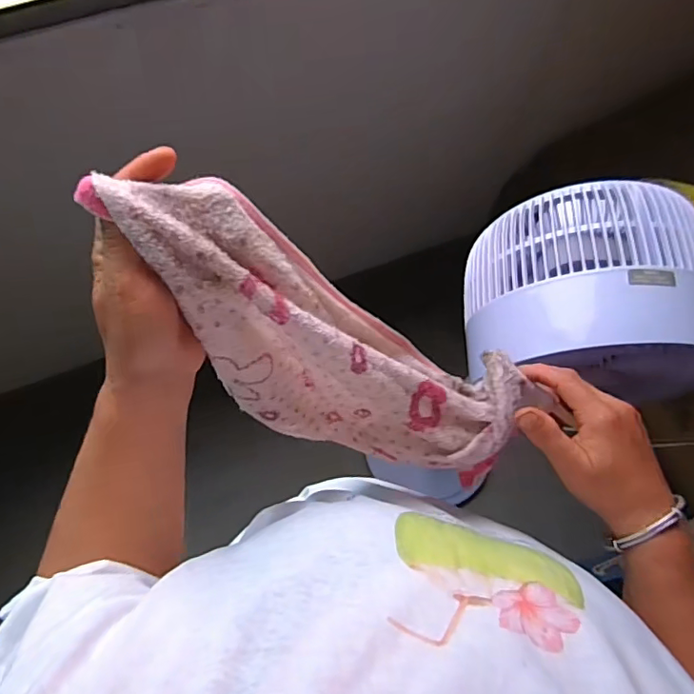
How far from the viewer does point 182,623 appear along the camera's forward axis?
0.243 meters

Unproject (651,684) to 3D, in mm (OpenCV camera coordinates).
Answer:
(147, 164, 257)

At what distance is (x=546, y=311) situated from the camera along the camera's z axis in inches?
22.18

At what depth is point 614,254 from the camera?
1.659 ft

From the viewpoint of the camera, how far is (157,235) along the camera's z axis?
28.3 centimetres

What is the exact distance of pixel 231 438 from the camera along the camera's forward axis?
0.881 metres

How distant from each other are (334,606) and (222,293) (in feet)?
0.592

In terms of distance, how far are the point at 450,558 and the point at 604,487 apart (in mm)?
148

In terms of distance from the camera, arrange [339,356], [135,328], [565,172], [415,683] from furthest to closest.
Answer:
[565,172], [339,356], [135,328], [415,683]

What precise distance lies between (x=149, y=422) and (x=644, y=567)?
1.161 feet

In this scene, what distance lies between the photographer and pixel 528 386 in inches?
16.88

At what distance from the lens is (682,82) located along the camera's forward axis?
1.032m

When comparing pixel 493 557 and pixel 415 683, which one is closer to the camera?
pixel 415 683

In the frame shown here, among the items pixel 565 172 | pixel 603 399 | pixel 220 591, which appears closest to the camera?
pixel 220 591

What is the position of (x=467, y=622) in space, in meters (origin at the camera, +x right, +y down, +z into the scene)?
(0.060, 0.138, 0.263)

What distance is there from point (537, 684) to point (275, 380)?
260 mm

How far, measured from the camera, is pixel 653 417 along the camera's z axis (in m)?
1.250

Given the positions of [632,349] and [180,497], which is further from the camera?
[632,349]

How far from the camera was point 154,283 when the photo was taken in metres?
0.296

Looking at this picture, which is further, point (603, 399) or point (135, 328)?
point (603, 399)

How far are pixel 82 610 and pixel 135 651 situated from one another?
5.5cm

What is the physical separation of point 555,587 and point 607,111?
108.8cm

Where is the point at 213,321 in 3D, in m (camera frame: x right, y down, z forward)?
(-0.081, -0.015, 0.322)
